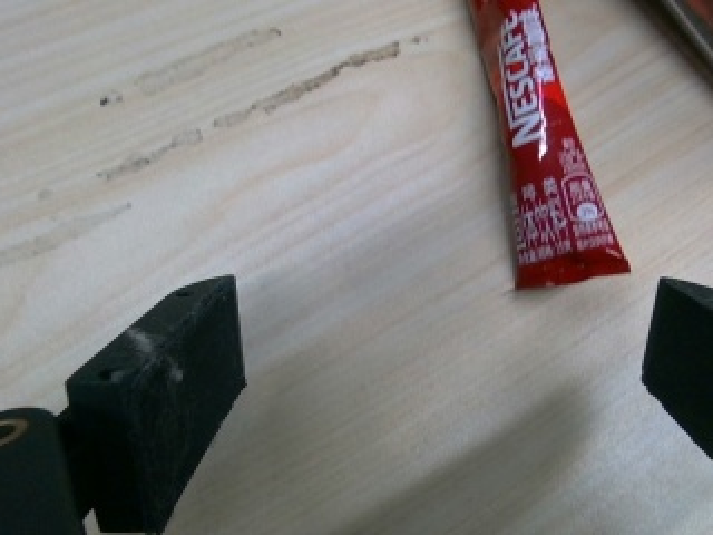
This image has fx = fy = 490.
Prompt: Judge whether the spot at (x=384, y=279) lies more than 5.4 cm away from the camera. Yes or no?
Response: Yes

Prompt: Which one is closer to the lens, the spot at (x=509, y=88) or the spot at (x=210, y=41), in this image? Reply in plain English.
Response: In this photo, of the spot at (x=509, y=88) and the spot at (x=210, y=41), the one closer to the camera is the spot at (x=509, y=88).

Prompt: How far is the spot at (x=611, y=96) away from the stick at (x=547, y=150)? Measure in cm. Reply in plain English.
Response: The 3D distance between the spot at (x=611, y=96) and the stick at (x=547, y=150) comes to 4.7 cm.

